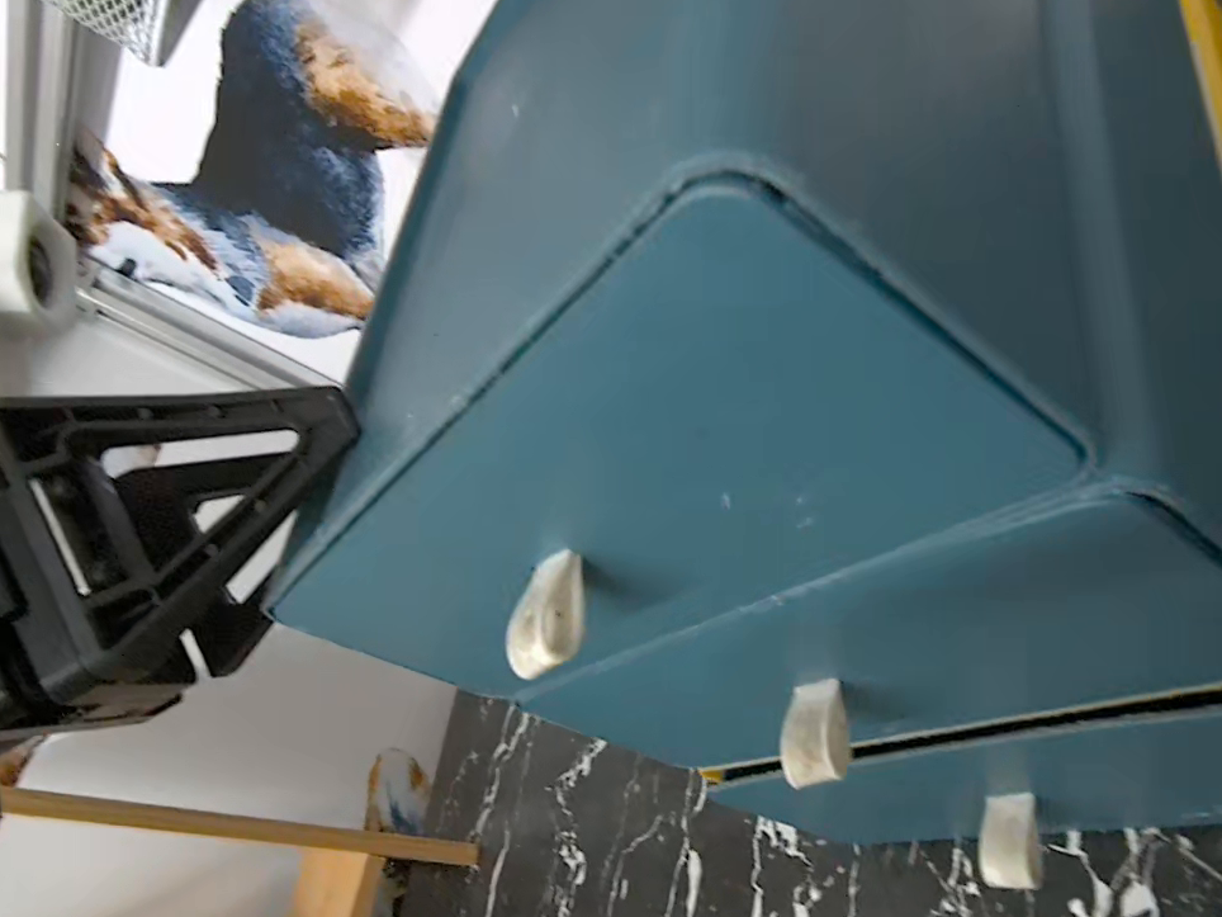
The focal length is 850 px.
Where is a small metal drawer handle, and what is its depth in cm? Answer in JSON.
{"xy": [548, 623], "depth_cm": 15.6}
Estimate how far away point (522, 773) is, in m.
0.56
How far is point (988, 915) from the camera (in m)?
0.27
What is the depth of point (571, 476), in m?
0.15
